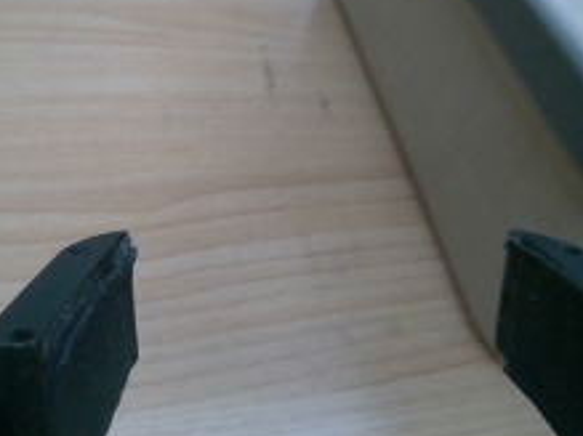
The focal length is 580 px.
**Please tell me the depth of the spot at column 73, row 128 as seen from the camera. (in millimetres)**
210

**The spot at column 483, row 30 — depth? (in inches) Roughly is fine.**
6

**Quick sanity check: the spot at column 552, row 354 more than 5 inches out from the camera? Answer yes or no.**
No

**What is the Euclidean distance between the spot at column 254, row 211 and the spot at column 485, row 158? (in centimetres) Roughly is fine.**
8

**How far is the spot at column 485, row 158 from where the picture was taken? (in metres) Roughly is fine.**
0.17

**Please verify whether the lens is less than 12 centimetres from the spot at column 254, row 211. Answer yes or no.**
No

